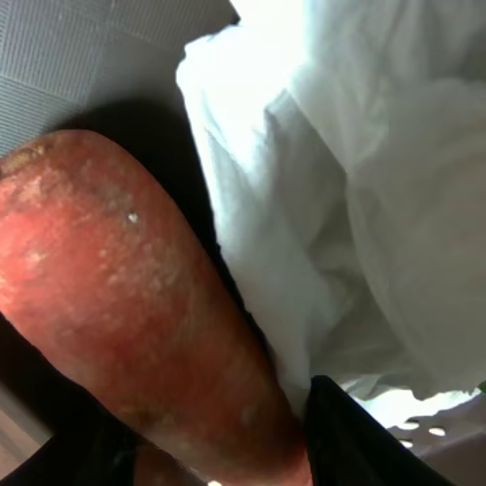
Looking at the gripper, is the carrot at x=91, y=263 off to its left or its right?
left

Give me the range from the camera to the carrot at x=91, y=263. I need it in mm. Number only.
62

Camera frame question: should the TCP go up or down to point at the carrot at x=91, y=263?
up

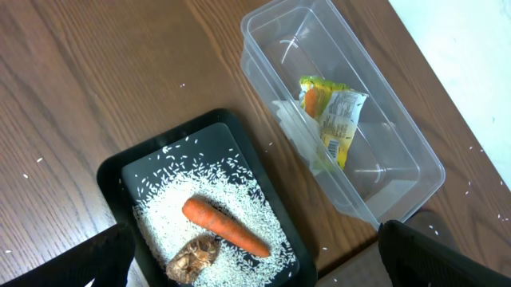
Looking at the gripper, is the carrot at x=200, y=211 off to its left or its right?
left

Give me the range from the camera to the black tray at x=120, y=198. I need it in mm. Number only.
335

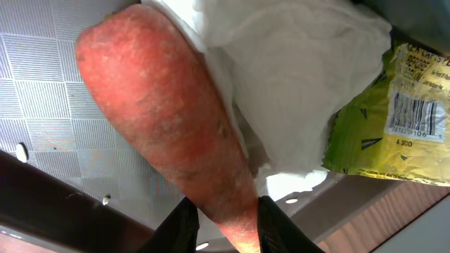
Looking at the gripper, is the carrot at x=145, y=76 off to its left or its right?
left

Give me the range from the camera to the carrot. I need it in mm. Number only.
57

